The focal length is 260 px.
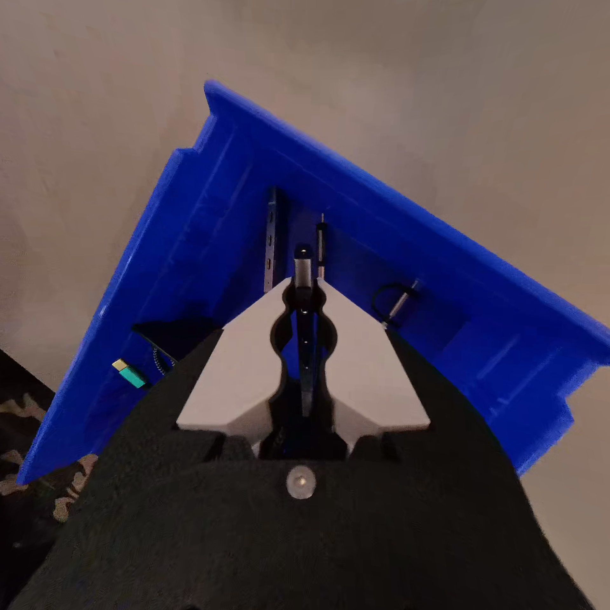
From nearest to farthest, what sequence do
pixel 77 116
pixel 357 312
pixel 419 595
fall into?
pixel 419 595
pixel 357 312
pixel 77 116

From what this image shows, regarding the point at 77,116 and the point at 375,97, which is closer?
the point at 375,97

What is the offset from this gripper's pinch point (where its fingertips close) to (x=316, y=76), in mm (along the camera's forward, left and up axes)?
(49, -9, 165)

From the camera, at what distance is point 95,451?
0.223 metres

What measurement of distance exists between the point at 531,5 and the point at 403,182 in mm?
131

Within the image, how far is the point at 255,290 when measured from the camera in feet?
0.760

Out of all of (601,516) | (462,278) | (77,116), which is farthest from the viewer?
(77,116)

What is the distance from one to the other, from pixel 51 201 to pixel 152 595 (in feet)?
1.195

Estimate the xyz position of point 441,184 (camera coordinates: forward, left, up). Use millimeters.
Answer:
(193, -103, 91)

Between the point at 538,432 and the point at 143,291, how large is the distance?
214mm

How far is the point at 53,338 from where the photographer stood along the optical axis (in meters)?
0.287

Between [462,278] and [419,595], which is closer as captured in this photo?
[419,595]

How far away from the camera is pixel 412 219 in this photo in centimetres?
10.9

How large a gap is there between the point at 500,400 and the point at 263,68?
289 millimetres

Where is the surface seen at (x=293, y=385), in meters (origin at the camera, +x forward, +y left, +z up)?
(0.217, 0.010, -0.069)

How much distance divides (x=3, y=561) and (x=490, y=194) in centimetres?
72.6

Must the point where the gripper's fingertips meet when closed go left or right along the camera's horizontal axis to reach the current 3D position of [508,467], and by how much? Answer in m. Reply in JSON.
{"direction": "right", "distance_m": 0.044}

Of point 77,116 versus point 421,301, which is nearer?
point 421,301

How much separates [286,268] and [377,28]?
19.0 cm

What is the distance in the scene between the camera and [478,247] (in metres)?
0.103

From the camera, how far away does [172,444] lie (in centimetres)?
5.9

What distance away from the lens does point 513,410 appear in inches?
4.88

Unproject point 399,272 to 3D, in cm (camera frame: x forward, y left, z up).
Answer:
(20.2, -7.5, 2.6)

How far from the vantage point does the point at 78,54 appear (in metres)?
0.240

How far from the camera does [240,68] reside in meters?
0.213

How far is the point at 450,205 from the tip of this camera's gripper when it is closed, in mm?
132

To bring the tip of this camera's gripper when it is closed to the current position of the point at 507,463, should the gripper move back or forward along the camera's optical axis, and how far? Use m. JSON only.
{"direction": "back", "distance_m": 0.096}
